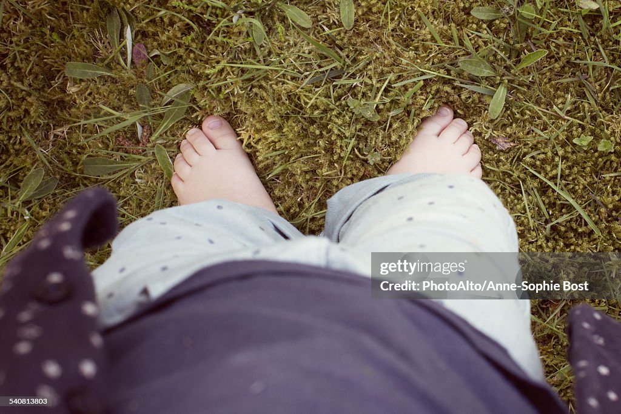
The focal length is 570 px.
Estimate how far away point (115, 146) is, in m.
0.450
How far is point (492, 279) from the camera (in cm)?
32.8
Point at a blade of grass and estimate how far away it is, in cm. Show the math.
Location: (568, 199)
Endpoints: (520, 162), (601, 232)
Apparent span = sqrt((601 - 520)**2 + (232 - 162)**2) = 107 px
Physical span ~ 8.3 cm
Distance = focal length * physical span / apparent span = 570 * 8.3 / 107 = 44.2 cm
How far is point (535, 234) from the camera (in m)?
0.442
